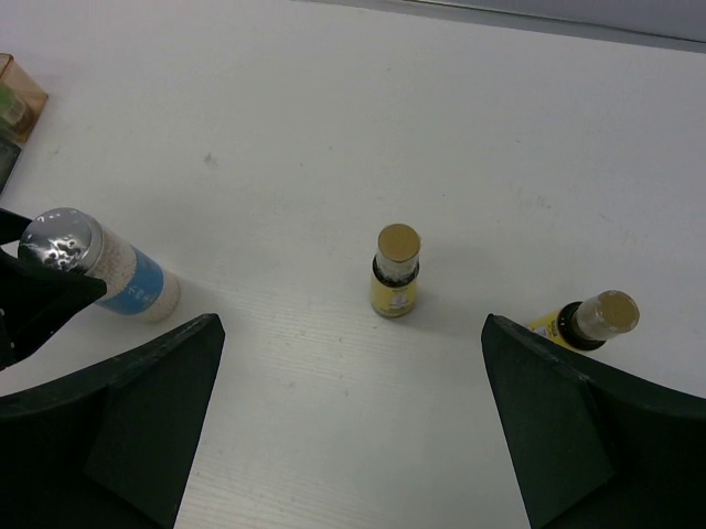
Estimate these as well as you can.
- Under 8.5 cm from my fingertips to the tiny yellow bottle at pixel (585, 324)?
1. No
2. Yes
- 1. No
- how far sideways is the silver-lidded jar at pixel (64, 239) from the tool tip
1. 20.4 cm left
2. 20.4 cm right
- 1. 20.4 cm left
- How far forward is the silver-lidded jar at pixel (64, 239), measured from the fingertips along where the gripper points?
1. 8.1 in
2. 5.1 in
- 2. 5.1 in
